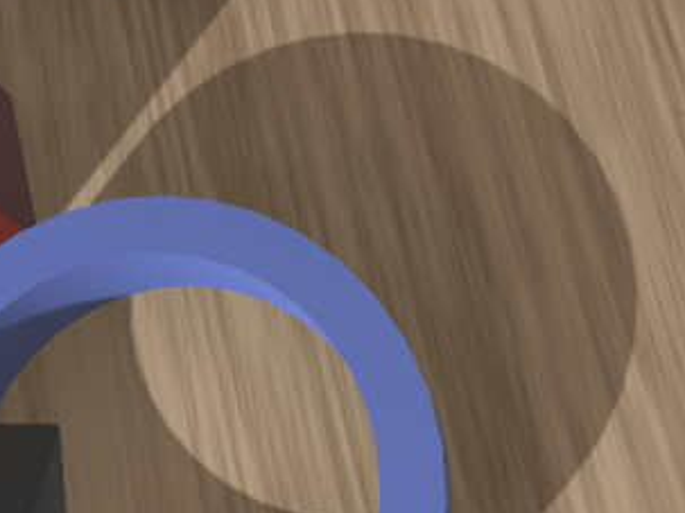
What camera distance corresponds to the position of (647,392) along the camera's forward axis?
0.673ft

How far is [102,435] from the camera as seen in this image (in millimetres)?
215

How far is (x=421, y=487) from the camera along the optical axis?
0.182 m

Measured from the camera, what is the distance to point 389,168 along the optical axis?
0.724 feet

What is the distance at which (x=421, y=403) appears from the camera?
18.5 cm

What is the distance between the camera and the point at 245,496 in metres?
0.209
